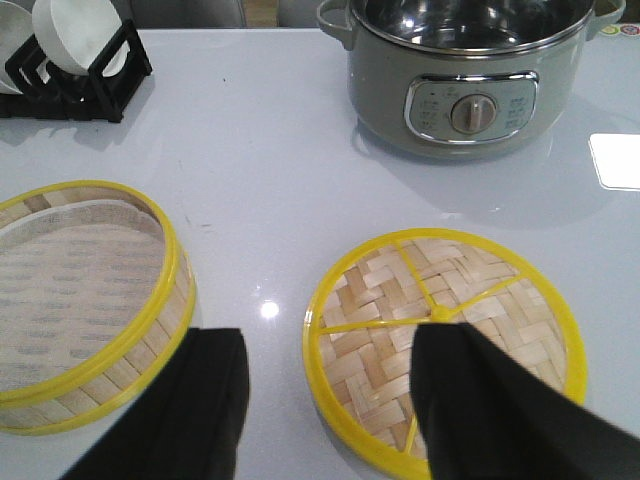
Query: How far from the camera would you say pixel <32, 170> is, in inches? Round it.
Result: 23 inches
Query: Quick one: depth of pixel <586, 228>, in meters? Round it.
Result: 0.48 meters
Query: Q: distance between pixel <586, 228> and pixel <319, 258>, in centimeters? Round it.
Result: 26 centimeters
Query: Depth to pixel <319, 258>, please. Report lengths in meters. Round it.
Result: 0.48 meters
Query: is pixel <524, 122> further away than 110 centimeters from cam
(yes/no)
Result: no
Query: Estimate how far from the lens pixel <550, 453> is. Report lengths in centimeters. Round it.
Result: 6 centimeters
